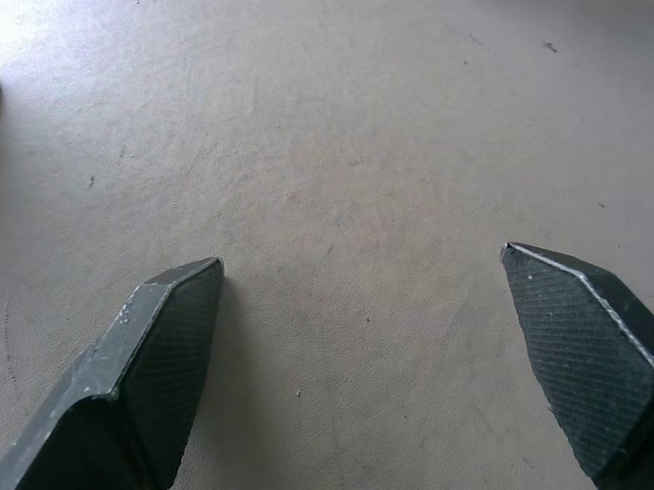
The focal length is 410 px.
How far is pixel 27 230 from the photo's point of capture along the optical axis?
10.3 centimetres

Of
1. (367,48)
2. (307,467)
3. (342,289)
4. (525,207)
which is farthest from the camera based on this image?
(367,48)

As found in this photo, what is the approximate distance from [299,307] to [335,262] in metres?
0.02

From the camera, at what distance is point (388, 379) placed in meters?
0.09

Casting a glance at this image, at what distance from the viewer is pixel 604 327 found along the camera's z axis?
64 mm

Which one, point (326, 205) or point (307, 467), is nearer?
point (307, 467)

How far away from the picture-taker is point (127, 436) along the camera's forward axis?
0.06 metres

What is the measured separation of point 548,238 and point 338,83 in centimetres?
9.3

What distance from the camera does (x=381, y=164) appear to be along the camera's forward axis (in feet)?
0.44

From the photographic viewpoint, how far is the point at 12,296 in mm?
97

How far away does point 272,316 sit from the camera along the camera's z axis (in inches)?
3.98

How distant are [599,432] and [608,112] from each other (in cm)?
14.5

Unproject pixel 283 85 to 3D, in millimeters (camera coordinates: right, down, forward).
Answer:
(-16, -60, 148)

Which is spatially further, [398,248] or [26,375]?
[398,248]

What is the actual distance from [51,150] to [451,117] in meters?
0.13

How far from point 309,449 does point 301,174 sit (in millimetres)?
78

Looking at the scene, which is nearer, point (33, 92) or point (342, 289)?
point (342, 289)

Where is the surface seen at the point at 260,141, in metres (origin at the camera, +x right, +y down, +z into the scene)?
(-0.021, -0.033, 0.127)

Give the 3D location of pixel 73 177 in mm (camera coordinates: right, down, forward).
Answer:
(-71, -20, 112)

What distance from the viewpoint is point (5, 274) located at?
3.90 inches

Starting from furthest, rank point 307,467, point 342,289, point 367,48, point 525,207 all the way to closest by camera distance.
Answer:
1. point 367,48
2. point 525,207
3. point 342,289
4. point 307,467

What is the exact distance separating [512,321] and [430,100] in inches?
3.41

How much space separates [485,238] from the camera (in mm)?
120
